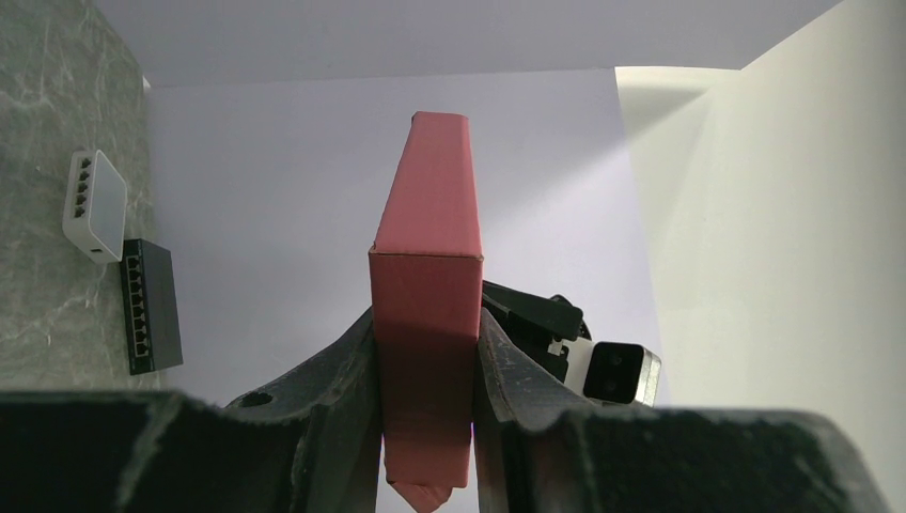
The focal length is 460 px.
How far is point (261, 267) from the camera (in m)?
0.743
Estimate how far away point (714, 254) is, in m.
1.057
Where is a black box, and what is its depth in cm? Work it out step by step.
Location: (145, 264)
Endpoints: (143, 239), (156, 370)
Size in pixels = sqrt((156 - 143)**2 + (370 - 239)**2) = 132 px
True size ~ 15.8 cm
Distance from the camera = focal length * true size / size in pixels = 460 * 15.8 / 132 = 55.1 cm
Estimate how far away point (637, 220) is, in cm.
95.1
